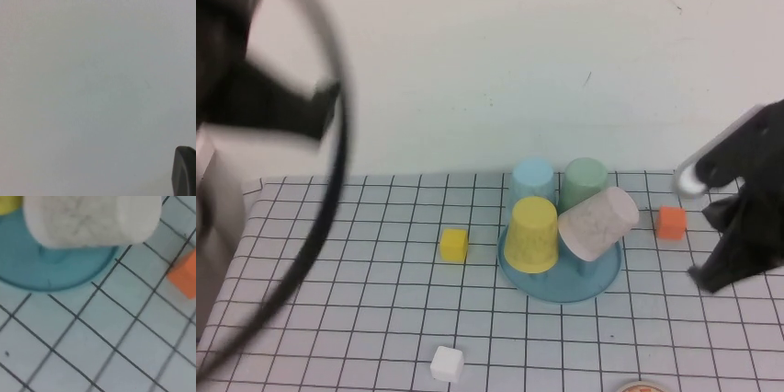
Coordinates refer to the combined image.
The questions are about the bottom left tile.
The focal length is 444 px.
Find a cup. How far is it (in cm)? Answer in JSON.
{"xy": [91, 203], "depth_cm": 32.2}
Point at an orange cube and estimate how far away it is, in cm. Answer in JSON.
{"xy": [195, 270], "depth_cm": 46.5}
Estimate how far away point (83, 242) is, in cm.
34.6
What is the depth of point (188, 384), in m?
0.446
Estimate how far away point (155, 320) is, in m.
0.464
